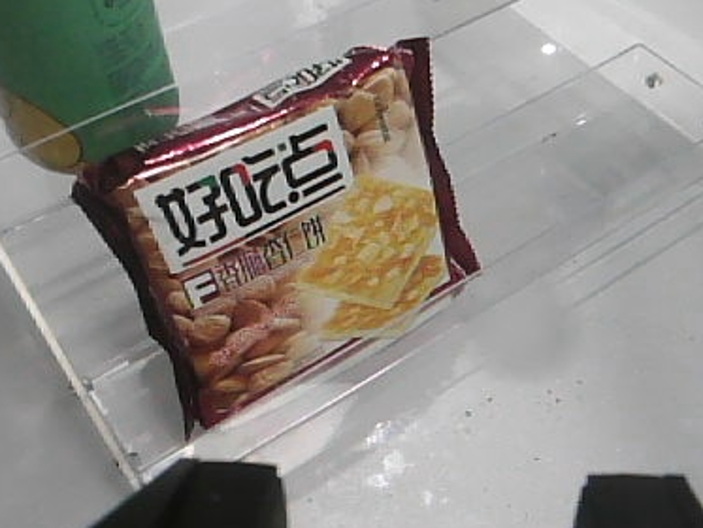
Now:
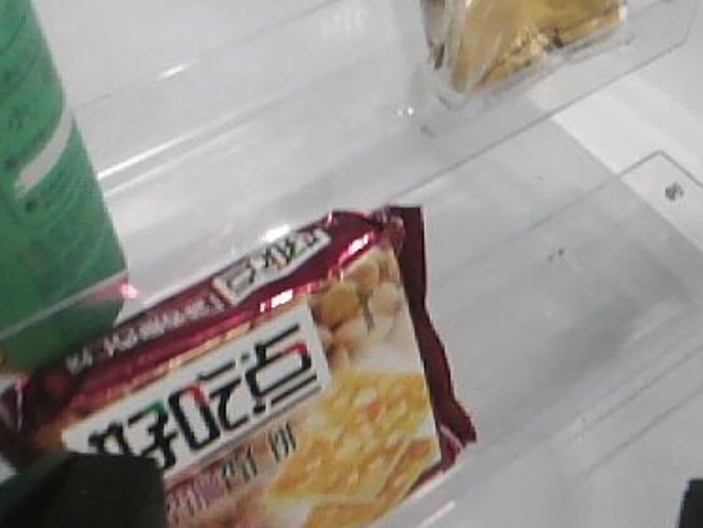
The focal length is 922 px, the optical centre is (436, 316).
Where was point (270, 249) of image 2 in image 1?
[300, 72]
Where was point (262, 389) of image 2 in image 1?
[296, 179]
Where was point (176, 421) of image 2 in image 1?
[226, 196]
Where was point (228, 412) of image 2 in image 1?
[269, 195]
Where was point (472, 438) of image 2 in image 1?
[475, 268]
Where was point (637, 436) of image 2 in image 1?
[622, 275]
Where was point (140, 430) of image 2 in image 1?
[197, 199]
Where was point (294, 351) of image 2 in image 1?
[323, 148]
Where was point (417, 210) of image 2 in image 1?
[424, 40]
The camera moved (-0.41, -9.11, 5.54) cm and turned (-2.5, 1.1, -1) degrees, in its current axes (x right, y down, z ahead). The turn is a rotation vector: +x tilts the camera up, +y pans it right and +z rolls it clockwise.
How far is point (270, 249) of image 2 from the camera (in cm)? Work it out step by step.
In image 1: (300, 72)
Lens distortion: small
Corrected for the turn = (300, 72) rotated by (2.5, -1.1, 1) degrees = (285, 25)
Shift in y = 25 - 249 = -224 px
Pixels from centre = 25 - 316 = -291 px
Depth = (focal length · move down - pixels from centre · move ahead) / shift = (922 · (-9.11) - (-291) · 5.54) / (-224) = (-8399.42 - (-1612.14)) / (-224) = -6787.28 / (-224) = 30.3 cm
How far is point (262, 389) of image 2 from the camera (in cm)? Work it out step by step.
In image 1: (296, 179)
Lens distortion: small
Corrected for the turn = (296, 179) rotated by (2.5, -1.1, 1) degrees = (279, 134)
Shift in y = 134 - 389 = -255 px
Pixels from centre = 134 - 316 = -182 px
Depth = (focal length · move down - pixels from centre · move ahead) / shift = (922 · (-9.11) - (-182) · 5.54) / (-255) = (-8399.42 - (-1008.28)) / (-255) = -7391.14 / (-255) = 29.0 cm
